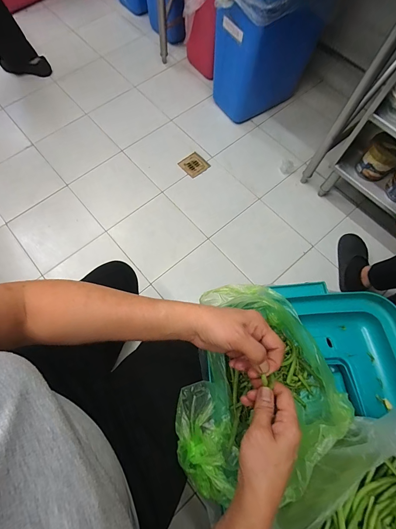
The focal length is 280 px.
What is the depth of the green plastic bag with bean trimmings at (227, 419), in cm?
40.9
